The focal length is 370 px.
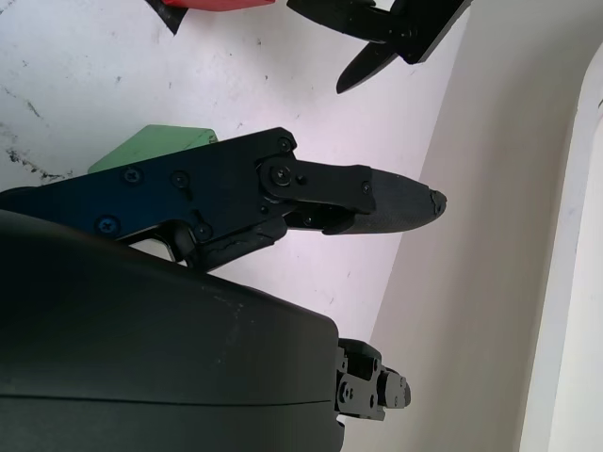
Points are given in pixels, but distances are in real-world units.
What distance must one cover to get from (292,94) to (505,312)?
698 mm

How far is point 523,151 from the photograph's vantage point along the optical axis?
3.153 ft

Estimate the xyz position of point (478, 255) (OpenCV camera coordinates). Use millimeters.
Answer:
(390, 65, 853)

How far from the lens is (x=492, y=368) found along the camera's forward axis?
0.740 m

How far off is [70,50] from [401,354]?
77.4 cm

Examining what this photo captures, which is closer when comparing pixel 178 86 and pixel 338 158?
pixel 178 86

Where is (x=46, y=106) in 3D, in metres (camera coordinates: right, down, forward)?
(-0.121, -0.055, 0.168)

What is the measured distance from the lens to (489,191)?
0.920 meters

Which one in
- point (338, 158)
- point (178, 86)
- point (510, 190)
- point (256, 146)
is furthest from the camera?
point (510, 190)

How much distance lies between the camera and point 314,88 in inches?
14.23

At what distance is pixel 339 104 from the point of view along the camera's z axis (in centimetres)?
41.0

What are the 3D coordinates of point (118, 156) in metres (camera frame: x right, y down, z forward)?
(-0.100, -0.037, 0.193)

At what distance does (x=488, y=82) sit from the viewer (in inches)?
39.12

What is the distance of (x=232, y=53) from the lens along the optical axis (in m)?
0.260

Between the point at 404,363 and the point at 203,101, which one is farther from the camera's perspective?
the point at 404,363

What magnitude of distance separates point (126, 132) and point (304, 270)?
0.258 metres

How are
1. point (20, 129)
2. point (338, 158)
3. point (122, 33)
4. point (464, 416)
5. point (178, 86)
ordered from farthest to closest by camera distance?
point (464, 416) → point (338, 158) → point (178, 86) → point (122, 33) → point (20, 129)

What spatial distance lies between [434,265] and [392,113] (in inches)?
16.41

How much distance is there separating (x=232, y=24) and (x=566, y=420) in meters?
0.867

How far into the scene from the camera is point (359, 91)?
1.464ft

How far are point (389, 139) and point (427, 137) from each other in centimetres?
21.4

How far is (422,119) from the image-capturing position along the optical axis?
0.692m
